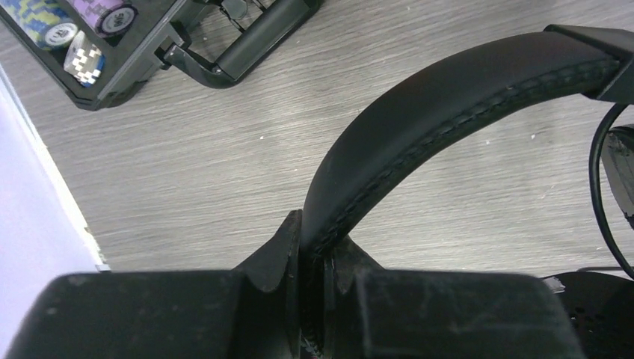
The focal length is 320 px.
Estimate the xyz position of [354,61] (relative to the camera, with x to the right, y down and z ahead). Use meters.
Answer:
(0.032, -0.102, 0.274)

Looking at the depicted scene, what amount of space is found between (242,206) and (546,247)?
0.302m

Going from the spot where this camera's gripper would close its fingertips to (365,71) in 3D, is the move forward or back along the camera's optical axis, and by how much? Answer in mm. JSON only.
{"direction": "forward", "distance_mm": 125}

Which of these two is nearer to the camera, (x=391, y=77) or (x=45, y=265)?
(x=391, y=77)

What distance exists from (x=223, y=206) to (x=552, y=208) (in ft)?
1.050

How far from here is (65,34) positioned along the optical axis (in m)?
0.256

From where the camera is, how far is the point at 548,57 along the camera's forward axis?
7.4 cm

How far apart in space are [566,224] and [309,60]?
0.895 feet

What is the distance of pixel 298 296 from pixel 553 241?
302 mm

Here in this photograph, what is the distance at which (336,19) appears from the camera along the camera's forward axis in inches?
10.41

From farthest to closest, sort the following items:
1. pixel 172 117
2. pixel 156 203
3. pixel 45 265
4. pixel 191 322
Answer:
pixel 45 265, pixel 156 203, pixel 172 117, pixel 191 322

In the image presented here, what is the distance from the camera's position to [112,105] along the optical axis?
0.300 m

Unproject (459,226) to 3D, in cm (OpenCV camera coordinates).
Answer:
(13.7, 4.4, 30.9)

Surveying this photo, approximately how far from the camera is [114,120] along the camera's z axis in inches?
13.51

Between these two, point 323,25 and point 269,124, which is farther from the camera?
point 269,124

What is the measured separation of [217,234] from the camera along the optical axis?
37.2cm

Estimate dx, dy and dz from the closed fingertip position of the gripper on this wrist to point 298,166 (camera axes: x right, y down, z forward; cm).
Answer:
(-1.6, -3.3, 17.0)

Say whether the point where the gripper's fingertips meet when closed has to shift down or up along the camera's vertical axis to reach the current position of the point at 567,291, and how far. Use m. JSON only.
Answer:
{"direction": "down", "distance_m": 0.040}

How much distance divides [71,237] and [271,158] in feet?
1.201

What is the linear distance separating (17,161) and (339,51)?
444 millimetres

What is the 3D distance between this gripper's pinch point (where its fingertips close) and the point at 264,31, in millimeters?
178

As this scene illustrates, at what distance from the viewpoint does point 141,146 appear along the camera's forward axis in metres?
0.349

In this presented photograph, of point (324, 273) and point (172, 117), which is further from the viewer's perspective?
point (172, 117)

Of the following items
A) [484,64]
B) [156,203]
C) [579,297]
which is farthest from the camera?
[156,203]

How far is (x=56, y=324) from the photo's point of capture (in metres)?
0.031

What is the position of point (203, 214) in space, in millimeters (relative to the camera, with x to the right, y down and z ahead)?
(-128, 37, 366)

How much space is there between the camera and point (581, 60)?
71mm
